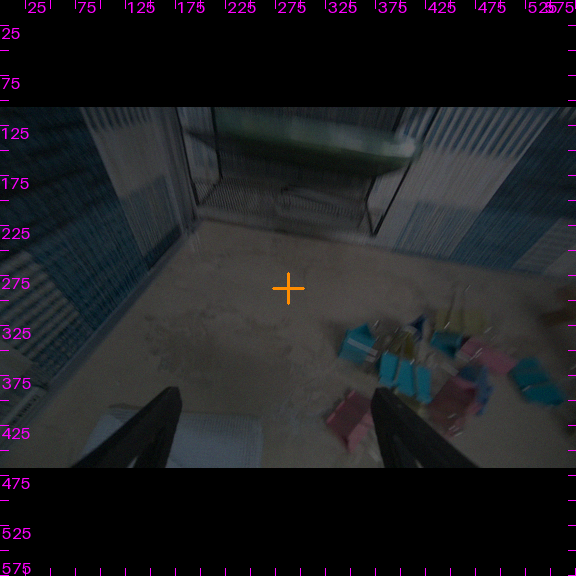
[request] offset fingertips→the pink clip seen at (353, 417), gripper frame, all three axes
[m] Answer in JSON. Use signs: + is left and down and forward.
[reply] {"left_m": -0.08, "down_m": 0.12, "forward_m": 0.07}
